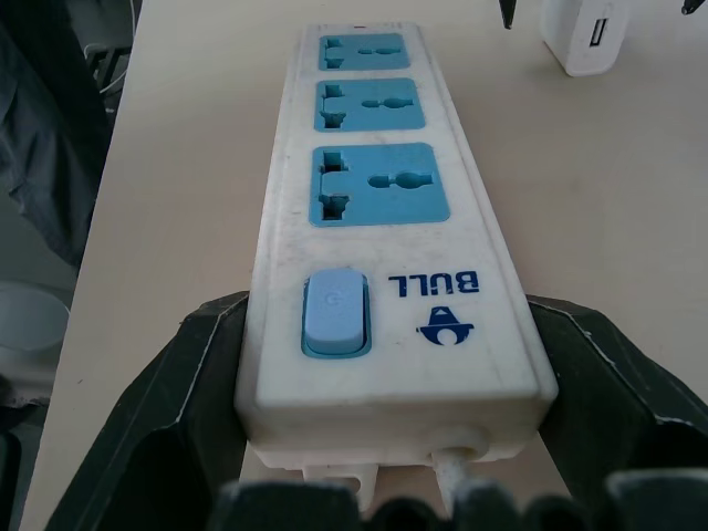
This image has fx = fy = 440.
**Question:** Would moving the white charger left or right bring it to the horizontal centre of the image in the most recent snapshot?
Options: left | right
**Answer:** left

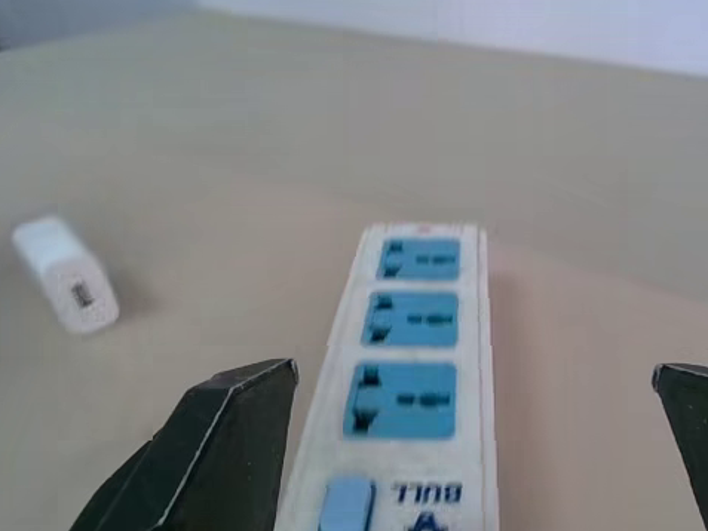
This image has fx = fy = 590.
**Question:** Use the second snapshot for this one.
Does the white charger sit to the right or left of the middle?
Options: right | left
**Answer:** left

